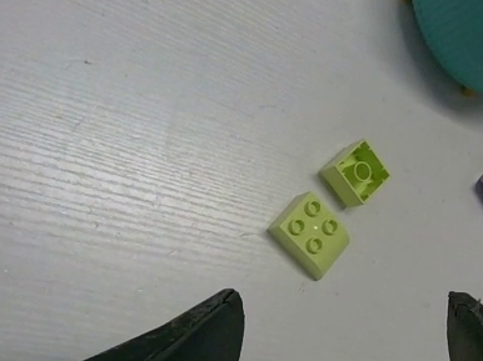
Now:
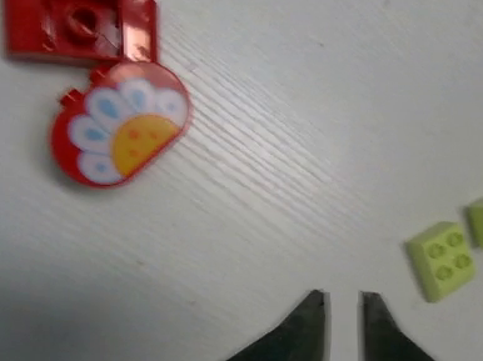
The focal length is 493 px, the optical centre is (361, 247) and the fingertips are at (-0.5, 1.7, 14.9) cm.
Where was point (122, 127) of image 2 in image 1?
out of view
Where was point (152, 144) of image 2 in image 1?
out of view
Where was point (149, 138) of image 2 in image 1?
out of view
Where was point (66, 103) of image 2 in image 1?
out of view
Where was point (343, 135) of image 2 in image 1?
[152, 146]
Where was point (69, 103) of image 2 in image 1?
out of view
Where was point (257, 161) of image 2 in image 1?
[62, 206]
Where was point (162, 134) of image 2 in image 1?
out of view
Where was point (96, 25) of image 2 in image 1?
out of view
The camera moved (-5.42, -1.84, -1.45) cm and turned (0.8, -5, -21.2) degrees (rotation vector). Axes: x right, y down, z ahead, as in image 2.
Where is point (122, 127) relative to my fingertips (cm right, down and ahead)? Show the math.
In image 1: out of view, so can't triangulate
Depth by eye: about 21.2 cm
Right of the camera = (x - centre x) * depth / focal length = (122 - 361) * 21.2 / 493 = -10.3 cm
Down from the camera = (y - centre y) * depth / focal length = (127 - 247) * 21.2 / 493 = -5.2 cm
From the fingertips = (right, down, depth) - fingertips = (-10.3, -5.2, 21.2) - (-0.5, 1.7, 14.9) = (-9.8, -6.9, 6.3) cm
Between the fingers? no
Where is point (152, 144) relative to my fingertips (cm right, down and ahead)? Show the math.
In image 1: out of view, so can't triangulate
Depth by eye: about 21.8 cm
Right of the camera = (x - centre x) * depth / focal length = (152 - 361) * 21.8 / 493 = -9.2 cm
Down from the camera = (y - centre y) * depth / focal length = (144 - 247) * 21.8 / 493 = -4.6 cm
From the fingertips = (right, down, depth) - fingertips = (-9.2, -4.6, 21.8) - (-0.5, 1.7, 14.9) = (-8.7, -6.3, 6.9) cm
Between the fingers? no
